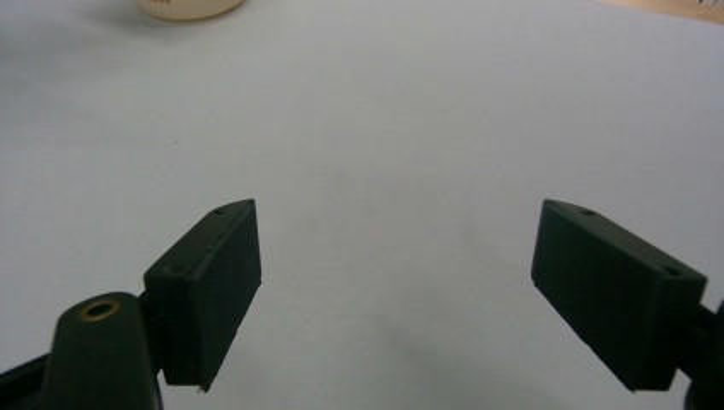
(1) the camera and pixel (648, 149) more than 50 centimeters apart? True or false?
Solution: false
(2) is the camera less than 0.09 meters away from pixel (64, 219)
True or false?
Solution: false
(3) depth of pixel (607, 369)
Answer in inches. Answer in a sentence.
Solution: Seen from the camera, pixel (607, 369) lies at a depth of 5.5 inches.
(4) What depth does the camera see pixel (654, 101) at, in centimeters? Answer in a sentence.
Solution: Pixel (654, 101) sits 23.4 centimeters from the camera.
